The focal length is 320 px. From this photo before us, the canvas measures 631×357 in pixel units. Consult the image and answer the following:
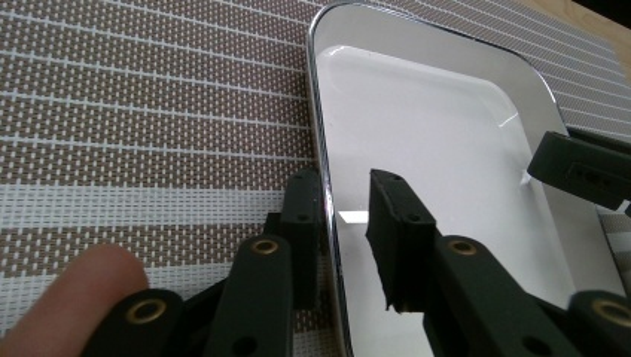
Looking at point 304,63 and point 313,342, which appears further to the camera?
point 304,63

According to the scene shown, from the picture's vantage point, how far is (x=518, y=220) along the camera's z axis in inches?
6.43

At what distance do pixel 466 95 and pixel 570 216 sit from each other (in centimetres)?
8.5

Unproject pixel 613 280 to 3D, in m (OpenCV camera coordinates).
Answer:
(0.145, 0.049, 0.156)

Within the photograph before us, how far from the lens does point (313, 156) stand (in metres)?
0.12

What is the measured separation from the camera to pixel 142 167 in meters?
0.10

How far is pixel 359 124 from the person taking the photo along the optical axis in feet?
0.42

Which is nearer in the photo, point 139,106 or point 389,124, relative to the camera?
point 139,106

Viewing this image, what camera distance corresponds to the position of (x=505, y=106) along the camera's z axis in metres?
0.19

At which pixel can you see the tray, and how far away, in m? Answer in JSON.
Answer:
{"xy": [432, 140], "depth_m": 0.151}

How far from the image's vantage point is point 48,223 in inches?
3.21

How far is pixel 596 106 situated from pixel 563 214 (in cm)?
13.1

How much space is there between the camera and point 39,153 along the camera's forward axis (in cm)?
8.5

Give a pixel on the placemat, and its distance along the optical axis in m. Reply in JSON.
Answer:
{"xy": [149, 112], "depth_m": 0.101}

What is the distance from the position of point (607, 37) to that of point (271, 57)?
13.74 inches

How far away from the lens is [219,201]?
0.334 ft

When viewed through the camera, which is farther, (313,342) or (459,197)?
(459,197)

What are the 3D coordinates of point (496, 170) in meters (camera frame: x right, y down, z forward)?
(0.094, -0.004, 0.168)

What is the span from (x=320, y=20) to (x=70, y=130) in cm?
8.3
